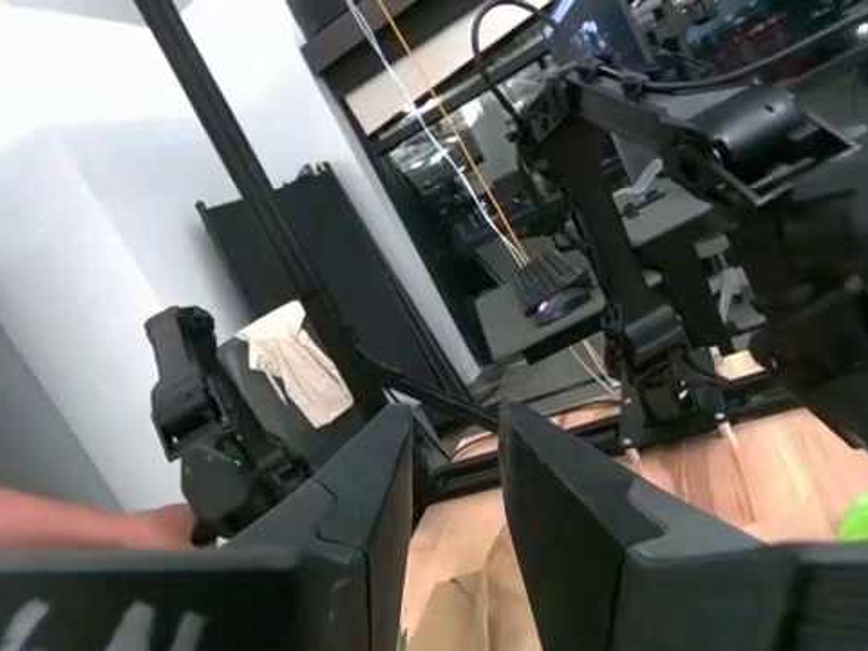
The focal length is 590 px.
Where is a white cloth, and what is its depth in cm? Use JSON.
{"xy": [284, 355], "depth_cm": 204.6}
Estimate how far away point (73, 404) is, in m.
3.51
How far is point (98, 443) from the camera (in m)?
3.55
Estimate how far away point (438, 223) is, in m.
3.68
